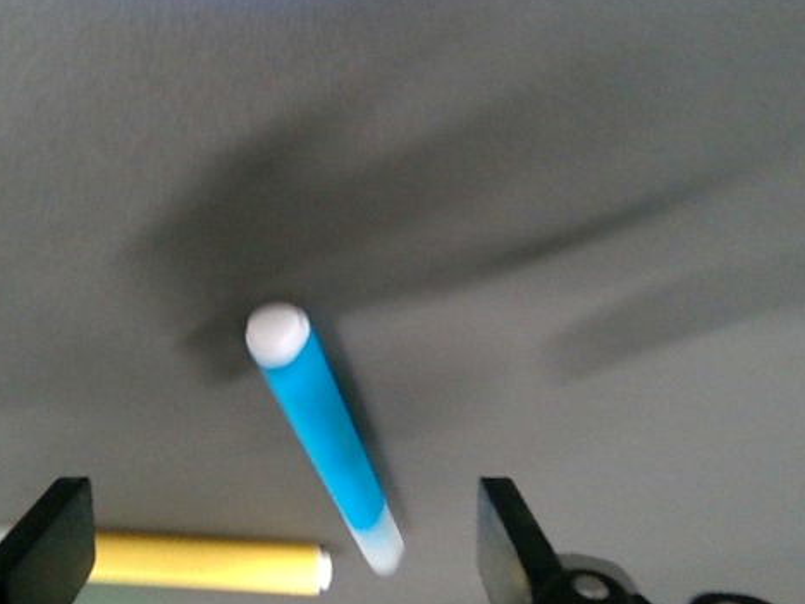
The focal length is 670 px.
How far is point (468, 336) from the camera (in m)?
0.17
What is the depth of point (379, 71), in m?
0.12
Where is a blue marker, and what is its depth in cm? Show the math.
Location: (320, 429)
Endpoints: (304, 451), (355, 426)
Apparent size = √((355 − 304)² + (451 − 426)²) = 57 px
Actual size ≈ 1.5 cm
Distance = focal length × actual size / apparent size = 670 × 1.5 / 57 = 17.6 cm
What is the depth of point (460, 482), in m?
0.22
